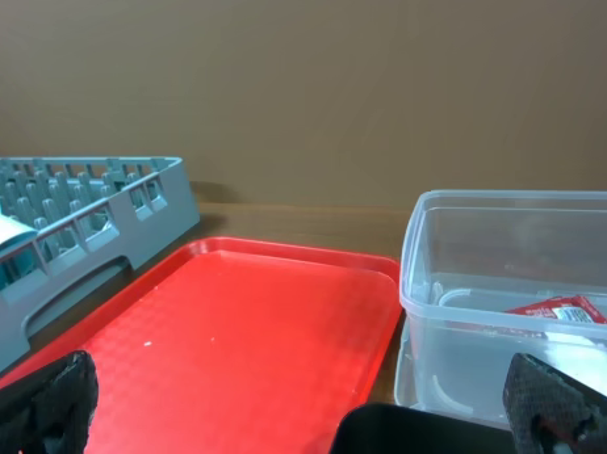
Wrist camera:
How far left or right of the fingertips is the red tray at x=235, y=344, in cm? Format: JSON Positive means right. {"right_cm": -6.1}
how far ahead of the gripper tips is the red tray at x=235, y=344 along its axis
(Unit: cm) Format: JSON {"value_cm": 23.2}
